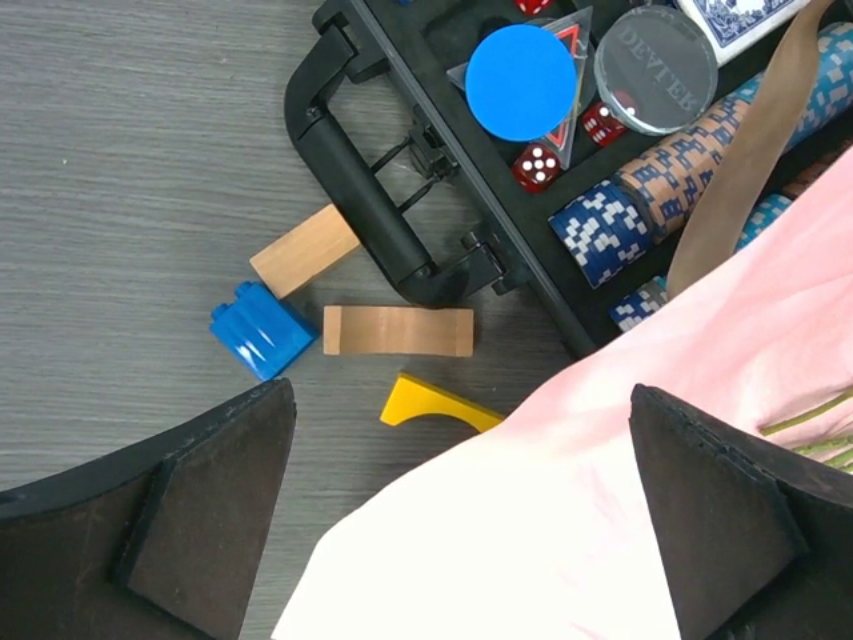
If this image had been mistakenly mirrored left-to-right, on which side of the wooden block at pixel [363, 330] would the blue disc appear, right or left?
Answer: left
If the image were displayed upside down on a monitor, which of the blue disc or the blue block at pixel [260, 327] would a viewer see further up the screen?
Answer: the blue block
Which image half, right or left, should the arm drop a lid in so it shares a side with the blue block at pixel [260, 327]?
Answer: left
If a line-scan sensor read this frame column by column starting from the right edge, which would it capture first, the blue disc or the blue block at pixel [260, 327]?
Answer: the blue disc
